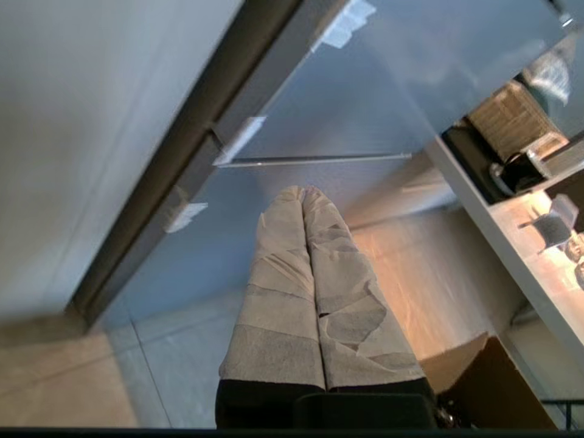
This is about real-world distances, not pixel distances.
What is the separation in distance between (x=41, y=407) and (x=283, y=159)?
2.810 ft

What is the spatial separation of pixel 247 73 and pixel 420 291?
1.926 m

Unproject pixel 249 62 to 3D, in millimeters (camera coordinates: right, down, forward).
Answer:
(-53, -187, 476)

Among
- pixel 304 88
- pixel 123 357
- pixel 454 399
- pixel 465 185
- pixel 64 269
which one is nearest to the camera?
pixel 304 88

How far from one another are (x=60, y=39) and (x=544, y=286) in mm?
936

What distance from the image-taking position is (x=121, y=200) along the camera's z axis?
672 mm

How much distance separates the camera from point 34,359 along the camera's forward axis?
3.203 ft

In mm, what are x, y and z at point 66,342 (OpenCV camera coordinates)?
(-614, 333, 1041)

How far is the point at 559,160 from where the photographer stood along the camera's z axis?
946 millimetres

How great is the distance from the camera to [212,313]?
136.0 centimetres

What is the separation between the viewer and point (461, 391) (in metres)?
1.641

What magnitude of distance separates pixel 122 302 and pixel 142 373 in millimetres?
357

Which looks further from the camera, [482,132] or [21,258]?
[482,132]

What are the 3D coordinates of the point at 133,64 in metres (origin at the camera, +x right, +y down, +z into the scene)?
(-0.178, -0.173, 0.437)

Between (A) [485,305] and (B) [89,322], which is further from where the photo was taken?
(A) [485,305]

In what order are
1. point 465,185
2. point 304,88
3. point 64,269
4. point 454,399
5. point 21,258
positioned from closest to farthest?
point 304,88, point 21,258, point 64,269, point 465,185, point 454,399

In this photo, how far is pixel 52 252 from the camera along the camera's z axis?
2.252ft

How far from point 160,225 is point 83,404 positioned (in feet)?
2.139

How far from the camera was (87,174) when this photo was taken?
1.838 feet

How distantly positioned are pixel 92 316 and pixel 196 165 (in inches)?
23.52

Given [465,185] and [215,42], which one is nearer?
[215,42]

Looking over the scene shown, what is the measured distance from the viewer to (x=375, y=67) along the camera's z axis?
56.8cm

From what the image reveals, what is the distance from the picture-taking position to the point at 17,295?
0.763 meters
